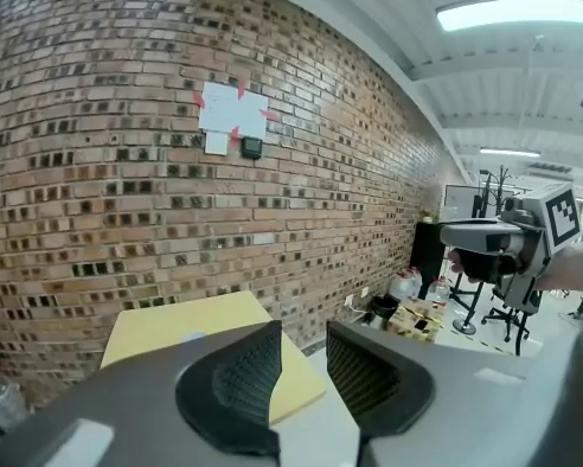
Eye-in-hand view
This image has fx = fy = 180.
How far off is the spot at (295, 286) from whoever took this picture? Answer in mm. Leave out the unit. 1068
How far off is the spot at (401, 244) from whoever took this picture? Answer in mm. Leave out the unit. 1845
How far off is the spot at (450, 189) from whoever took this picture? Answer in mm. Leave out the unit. 2542
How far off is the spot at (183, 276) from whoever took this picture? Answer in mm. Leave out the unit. 705
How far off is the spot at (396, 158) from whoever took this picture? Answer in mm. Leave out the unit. 1463
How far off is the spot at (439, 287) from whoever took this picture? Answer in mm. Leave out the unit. 1601
